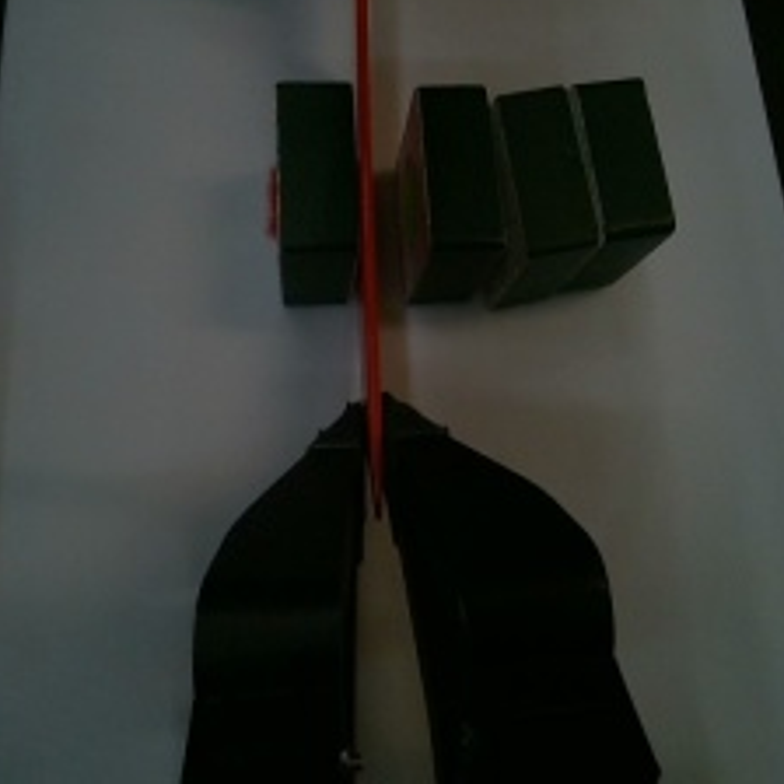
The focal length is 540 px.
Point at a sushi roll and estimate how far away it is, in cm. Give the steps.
Pixel: (544, 187)
Edge pixels: (505, 196), (596, 200)
Span in pixels = sqrt((596 - 505)^2 + (200 - 196)^2) = 91 px
Real span ≈ 2.3 cm
Depth = focal length * real span / span in pixels = 540 * 2.3 / 91 = 13.6 cm
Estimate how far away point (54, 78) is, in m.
0.17
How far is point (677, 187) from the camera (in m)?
0.18
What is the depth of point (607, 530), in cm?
15.8
